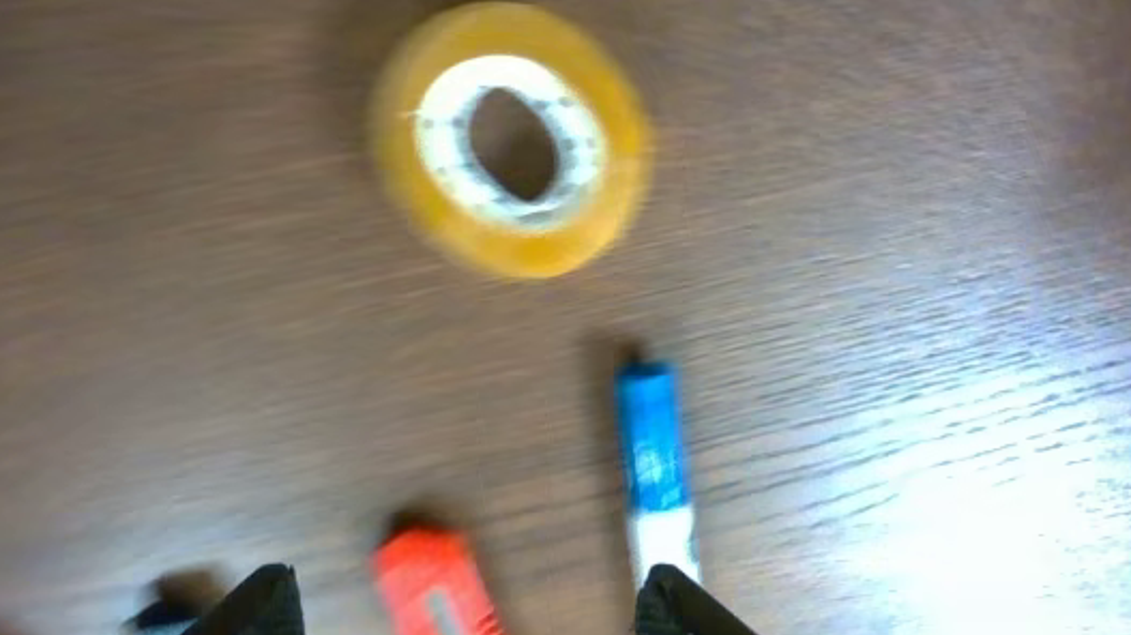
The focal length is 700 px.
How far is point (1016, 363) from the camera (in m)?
0.184
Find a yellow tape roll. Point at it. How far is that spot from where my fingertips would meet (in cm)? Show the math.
Where the fingertips would meet: pixel (470, 598), depth ≈ 9.5 cm
Yellow tape roll: pixel (492, 46), depth ≈ 14.0 cm
Ahead = object depth − fingertip depth = 14.0 − 9.5 = 4.5 cm
Right of the fingertips ≈ 0.4 cm
Down from the fingertips ≈ -9.5 cm
Distance = √(ahead² + right² + down²) = √(4.5² + 0.4² + (-9.5)²) = 10.5 cm
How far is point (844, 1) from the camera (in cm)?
15.5
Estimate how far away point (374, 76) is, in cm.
15.8
